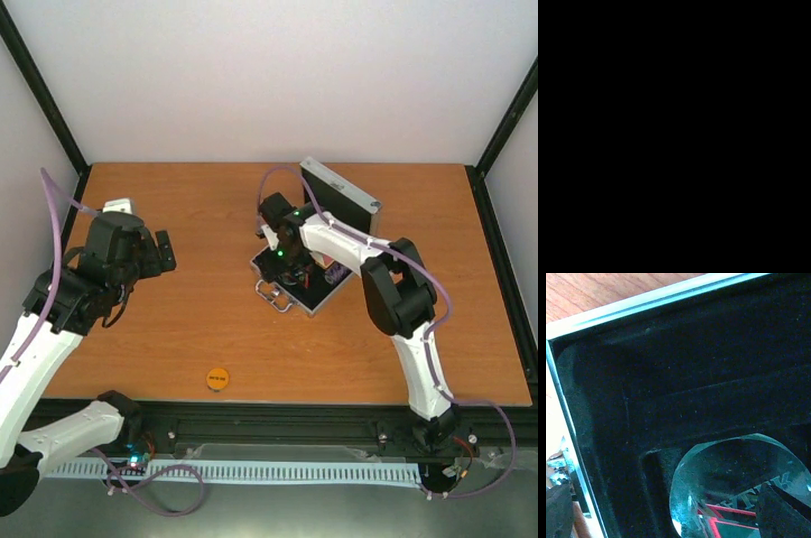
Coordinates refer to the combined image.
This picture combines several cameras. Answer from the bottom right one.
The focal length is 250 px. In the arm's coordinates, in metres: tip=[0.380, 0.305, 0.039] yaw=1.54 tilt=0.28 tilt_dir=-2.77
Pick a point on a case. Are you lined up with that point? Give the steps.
Case: at (618, 384)
Where the gripper would land: (668, 483)
Gap right in the picture ≈ -0.018 m
Gap up in the picture ≈ 0.042 m
Picture right, in the arm's axes = (cos(yaw), sin(yaw)) = (cos(1.54), sin(1.54)) = (0.031, 1.000)
Picture up, in the arm's axes = (-sin(yaw), cos(yaw)) = (-1.000, 0.031)
Move = gap right × picture right + gap up × picture up = -0.018 × (0.031, 1.000) + 0.042 × (-1.000, 0.031) = (-0.043, -0.017) m
Goal = tip + move = (0.380, 0.305) + (-0.043, -0.017) = (0.337, 0.288) m
Distance to move = √((-0.043)² + (-0.017)²) = 0.046 m
Lined up (within 0.02 m)? 0.046 ≥ 0.02, so no
